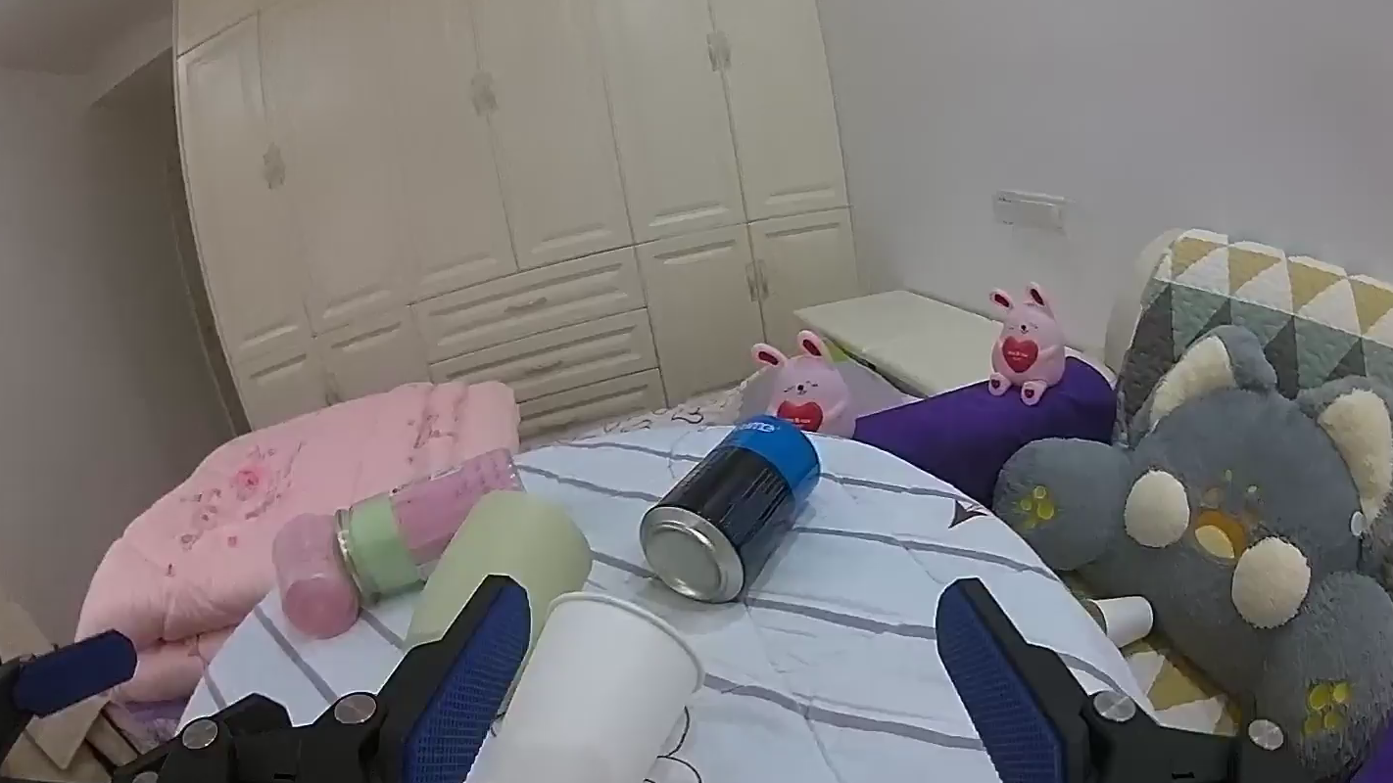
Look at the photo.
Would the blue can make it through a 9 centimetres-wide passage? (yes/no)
yes
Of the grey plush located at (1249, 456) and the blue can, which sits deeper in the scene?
the grey plush
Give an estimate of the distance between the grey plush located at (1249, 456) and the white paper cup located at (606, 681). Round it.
about 66 centimetres
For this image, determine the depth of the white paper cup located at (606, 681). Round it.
about 20 centimetres
